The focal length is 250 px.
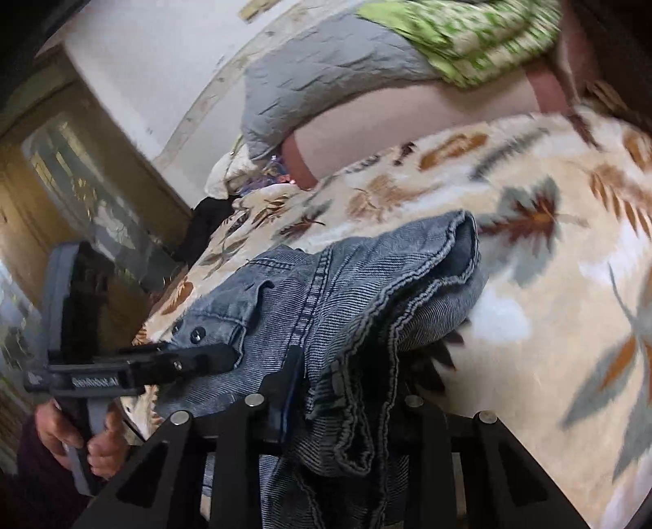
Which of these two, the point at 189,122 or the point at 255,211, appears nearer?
the point at 255,211

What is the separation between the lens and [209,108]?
821 mm

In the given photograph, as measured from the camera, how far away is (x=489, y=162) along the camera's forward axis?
28.1cm

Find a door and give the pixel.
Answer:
(61,183)

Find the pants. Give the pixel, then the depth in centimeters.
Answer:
[366,268], 14.0 centimeters

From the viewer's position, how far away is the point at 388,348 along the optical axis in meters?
0.10

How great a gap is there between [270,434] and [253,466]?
0.01m

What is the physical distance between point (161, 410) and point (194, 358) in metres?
0.05

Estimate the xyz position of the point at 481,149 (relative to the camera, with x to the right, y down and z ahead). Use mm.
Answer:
(252, -229, 316)

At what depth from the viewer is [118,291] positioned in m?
0.94

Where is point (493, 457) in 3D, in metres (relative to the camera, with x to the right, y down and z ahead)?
(0.046, 0.048, 0.047)

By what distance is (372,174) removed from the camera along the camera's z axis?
468mm

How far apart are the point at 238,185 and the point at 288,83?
41.1 centimetres

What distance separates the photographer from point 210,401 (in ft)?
0.41

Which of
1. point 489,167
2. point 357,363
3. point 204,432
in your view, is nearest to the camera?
point 204,432

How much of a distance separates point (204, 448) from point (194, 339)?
0.390ft

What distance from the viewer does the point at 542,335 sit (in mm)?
124

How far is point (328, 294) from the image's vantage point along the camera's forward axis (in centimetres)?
14.4

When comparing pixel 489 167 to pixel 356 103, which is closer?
pixel 489 167
